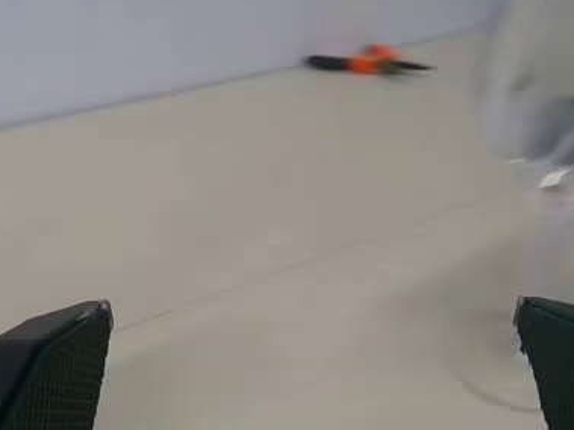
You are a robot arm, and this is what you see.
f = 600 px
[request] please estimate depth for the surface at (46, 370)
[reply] 72 mm
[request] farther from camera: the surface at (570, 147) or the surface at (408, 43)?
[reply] the surface at (408, 43)
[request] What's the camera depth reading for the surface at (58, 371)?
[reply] 76 mm
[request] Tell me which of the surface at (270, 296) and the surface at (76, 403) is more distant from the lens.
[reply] the surface at (270, 296)
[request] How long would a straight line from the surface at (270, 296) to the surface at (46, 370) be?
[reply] 251 mm
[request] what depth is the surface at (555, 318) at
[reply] 91 mm
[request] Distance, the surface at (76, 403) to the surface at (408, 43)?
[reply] 814 mm
